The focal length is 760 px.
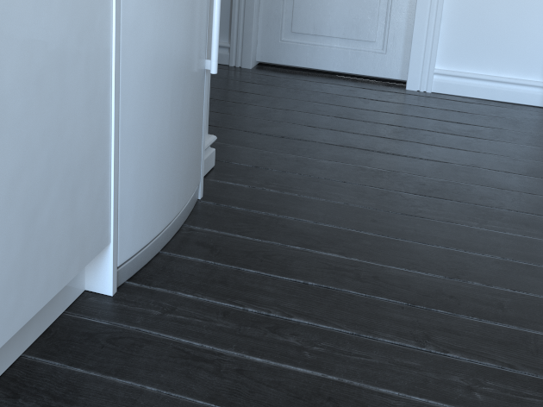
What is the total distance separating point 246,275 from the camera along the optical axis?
6.55 feet

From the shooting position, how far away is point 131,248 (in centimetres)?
190

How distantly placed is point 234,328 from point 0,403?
1.73ft

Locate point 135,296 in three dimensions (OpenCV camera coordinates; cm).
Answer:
(-33, 22, 187)

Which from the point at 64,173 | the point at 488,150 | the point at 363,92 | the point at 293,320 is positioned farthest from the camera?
the point at 363,92

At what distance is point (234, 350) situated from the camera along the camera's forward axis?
5.59 feet

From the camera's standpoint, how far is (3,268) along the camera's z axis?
1364 mm

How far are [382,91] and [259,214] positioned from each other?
5.13 ft

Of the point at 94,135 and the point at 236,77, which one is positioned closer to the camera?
the point at 94,135

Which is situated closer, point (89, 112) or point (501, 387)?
point (89, 112)

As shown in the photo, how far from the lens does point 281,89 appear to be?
3.59 metres

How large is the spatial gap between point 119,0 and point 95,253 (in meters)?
0.57

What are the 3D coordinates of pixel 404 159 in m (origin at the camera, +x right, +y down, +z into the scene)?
(0.49, -0.16, 2.84)

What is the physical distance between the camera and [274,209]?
2.37m

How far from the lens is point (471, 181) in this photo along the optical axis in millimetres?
2694

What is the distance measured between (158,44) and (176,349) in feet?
2.29

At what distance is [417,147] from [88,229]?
164 centimetres

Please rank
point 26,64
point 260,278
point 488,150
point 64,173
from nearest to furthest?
point 26,64 < point 64,173 < point 260,278 < point 488,150

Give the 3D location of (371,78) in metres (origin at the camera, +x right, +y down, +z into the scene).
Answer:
(0.53, -0.66, 3.97)

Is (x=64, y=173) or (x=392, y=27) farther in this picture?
(x=392, y=27)

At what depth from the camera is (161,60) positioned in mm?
1817

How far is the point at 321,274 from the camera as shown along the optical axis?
6.65 feet

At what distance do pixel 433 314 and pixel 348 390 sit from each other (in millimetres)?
383
